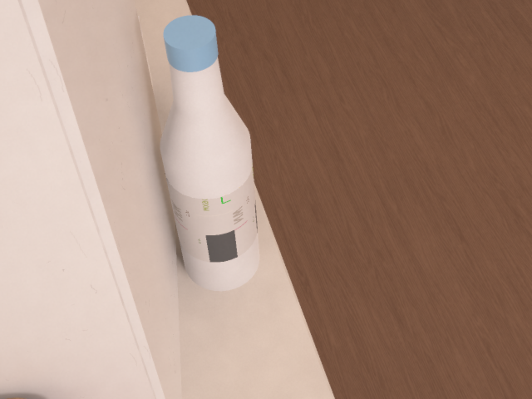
Which is closer: the surface at x=133, y=222, the surface at x=168, y=269?
A. the surface at x=133, y=222
B. the surface at x=168, y=269
Answer:
A. the surface at x=133, y=222
What is the Euclidean distance between the bottle seen at x=208, y=163 and the surface at x=24, y=130?
A. 23.2 centimetres
B. 38.3 centimetres
Answer:
A. 23.2 centimetres
In this picture, how far from the camera is the surface at x=101, y=128?
A. 52.7 centimetres
B. 34.2 centimetres
C. 81.0 centimetres
D. 22.3 centimetres
Answer:
B. 34.2 centimetres
